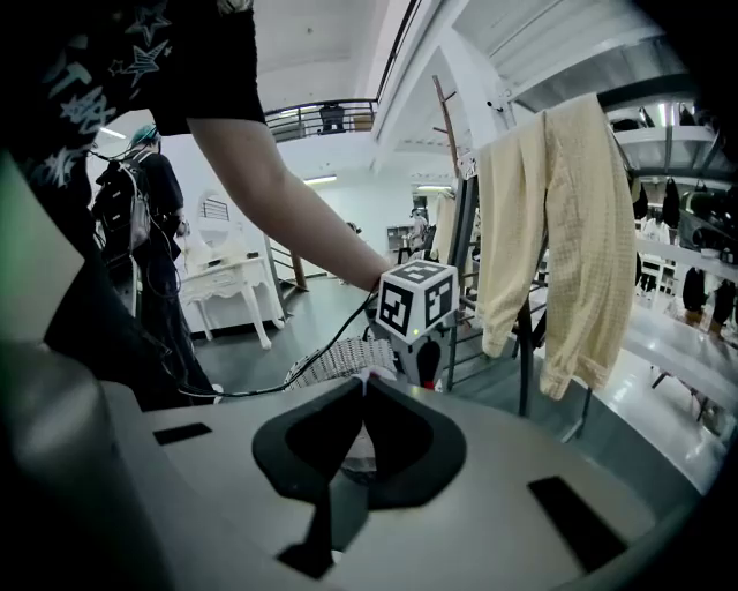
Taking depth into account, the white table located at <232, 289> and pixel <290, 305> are 51in apart.
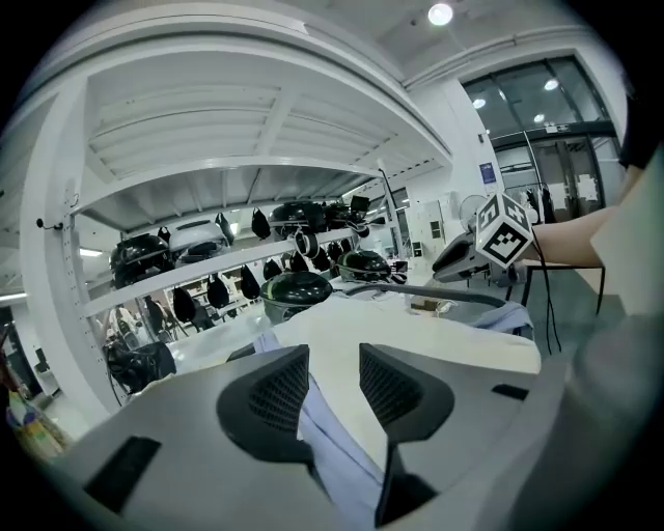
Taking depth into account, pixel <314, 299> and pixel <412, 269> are 159in apart.
